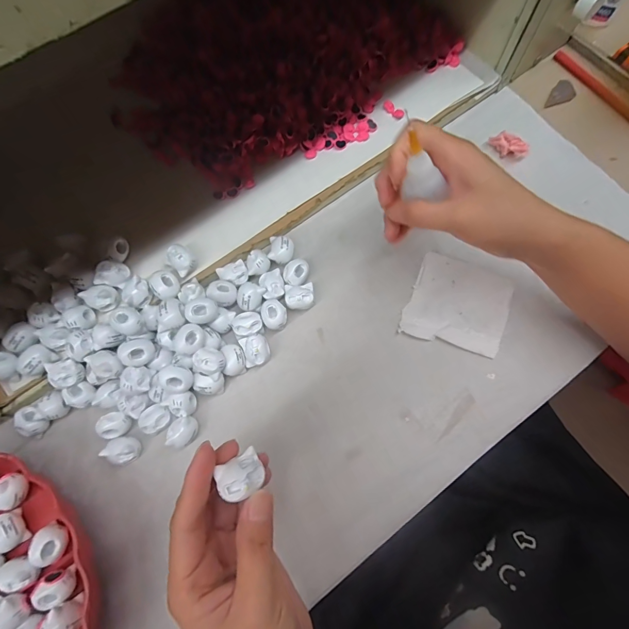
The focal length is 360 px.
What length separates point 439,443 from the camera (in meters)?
0.28

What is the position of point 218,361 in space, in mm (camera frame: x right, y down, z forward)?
(-75, 37, 279)

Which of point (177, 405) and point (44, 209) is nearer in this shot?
point (177, 405)

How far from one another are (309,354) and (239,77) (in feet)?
0.89

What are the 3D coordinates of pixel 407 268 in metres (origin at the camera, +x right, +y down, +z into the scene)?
(0.083, -0.041, 0.318)

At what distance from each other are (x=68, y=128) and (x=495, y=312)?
0.53 m

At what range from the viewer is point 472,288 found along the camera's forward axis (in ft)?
1.01

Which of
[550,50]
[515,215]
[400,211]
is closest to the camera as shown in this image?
[515,215]

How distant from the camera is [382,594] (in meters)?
0.32

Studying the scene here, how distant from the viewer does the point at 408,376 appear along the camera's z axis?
29.5 cm

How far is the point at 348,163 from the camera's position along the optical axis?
34.8 cm

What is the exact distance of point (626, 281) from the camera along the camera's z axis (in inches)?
9.06

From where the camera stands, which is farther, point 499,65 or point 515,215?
point 499,65

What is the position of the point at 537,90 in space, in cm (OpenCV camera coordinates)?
(25.4, -25.5, 40.5)

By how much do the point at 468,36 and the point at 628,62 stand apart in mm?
170

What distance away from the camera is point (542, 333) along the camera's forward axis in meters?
0.29

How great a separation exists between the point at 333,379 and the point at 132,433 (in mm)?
170

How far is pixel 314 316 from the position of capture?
1.041ft

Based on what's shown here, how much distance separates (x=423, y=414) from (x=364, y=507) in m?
0.08

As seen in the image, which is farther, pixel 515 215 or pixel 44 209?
pixel 44 209

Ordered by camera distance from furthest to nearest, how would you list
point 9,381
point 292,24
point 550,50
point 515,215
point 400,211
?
point 550,50 > point 292,24 > point 9,381 > point 400,211 > point 515,215

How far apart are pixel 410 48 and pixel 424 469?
39.7 cm

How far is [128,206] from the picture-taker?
1.447 feet
